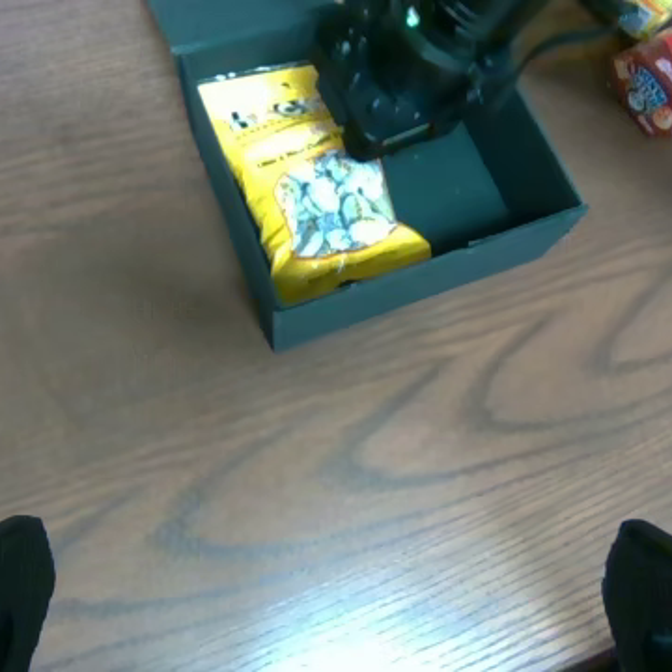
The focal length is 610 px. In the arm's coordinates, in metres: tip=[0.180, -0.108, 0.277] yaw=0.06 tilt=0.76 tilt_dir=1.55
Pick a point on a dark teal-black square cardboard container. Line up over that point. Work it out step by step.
Dark teal-black square cardboard container: pixel (482, 193)
Spot straight below the gripper: (282, 533)
Error right in the image ~ 0.139 m
Error up in the image ~ 0.241 m
Image right, in the arm's axes = (cos(yaw), sin(yaw)) = (cos(0.06), sin(0.06)) = (0.998, 0.060)
Image up, in the arm's axes = (-sin(yaw), cos(yaw)) = (-0.060, 0.998)
Move = error right * image right + error up * image up = 0.139 * (0.998, 0.060) + 0.241 * (-0.060, 0.998) = (0.124, 0.249) m
New position = tip + move = (0.180, -0.108) + (0.124, 0.249) = (0.304, 0.141) m
Length of the move = sqrt(0.124**2 + 0.249**2) = 0.278 m
Lined up already (within 0.02 m)? 0.278 >= 0.02, so no
